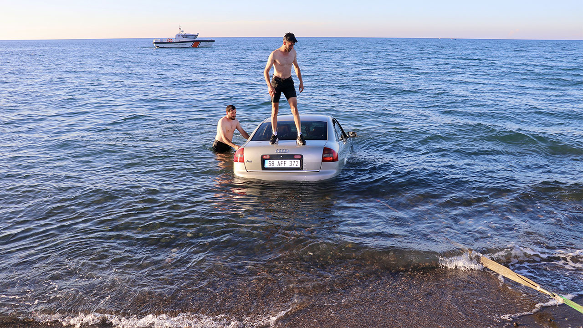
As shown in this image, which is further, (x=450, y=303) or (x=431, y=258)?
(x=431, y=258)

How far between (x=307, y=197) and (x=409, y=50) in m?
80.4

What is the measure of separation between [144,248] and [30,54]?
3566 inches

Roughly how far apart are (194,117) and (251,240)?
1067 centimetres

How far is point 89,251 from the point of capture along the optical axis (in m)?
5.02

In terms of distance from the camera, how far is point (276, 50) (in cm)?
677

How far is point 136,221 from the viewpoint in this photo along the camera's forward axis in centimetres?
596

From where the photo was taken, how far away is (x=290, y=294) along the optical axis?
4078 millimetres

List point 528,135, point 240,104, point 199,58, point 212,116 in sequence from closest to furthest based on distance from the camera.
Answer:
point 528,135, point 212,116, point 240,104, point 199,58

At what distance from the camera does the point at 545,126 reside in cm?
1266

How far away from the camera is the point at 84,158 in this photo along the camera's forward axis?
948cm

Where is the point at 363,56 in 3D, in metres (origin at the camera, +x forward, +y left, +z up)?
(57.69, -10.54, 15.73)

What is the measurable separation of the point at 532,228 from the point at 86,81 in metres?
29.9

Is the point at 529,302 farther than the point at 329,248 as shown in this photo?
No

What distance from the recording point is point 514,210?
20.7ft

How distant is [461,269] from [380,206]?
2122mm

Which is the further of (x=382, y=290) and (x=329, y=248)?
(x=329, y=248)

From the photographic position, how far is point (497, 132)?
12.0 metres

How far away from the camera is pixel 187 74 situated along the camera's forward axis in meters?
34.6

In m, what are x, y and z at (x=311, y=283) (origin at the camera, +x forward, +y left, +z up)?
(4.26, -0.22, -1.29)

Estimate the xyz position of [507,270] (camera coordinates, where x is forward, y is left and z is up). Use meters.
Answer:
(4.32, -2.36, -1.16)

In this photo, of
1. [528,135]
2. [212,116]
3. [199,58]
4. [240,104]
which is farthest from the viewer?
[199,58]

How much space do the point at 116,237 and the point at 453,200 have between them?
5358 mm
